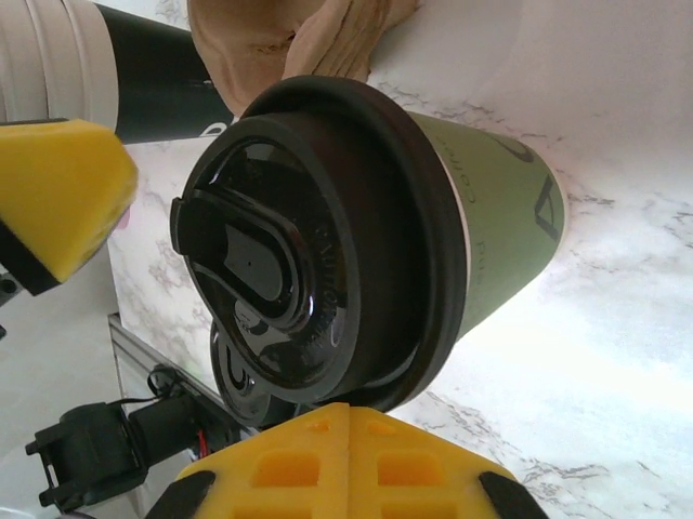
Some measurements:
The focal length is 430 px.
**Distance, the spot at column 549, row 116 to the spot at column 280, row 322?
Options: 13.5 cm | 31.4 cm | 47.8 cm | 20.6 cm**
13.5 cm

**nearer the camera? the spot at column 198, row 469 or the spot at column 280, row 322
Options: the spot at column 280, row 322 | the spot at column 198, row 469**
the spot at column 198, row 469

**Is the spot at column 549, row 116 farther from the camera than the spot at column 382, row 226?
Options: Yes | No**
Yes

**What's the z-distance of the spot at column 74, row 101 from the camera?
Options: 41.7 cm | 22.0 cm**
22.0 cm

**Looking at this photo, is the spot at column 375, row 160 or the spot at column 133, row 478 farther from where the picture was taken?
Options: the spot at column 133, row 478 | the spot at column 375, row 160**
the spot at column 133, row 478

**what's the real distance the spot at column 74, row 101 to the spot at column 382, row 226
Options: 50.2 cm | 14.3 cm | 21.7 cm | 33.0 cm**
21.7 cm

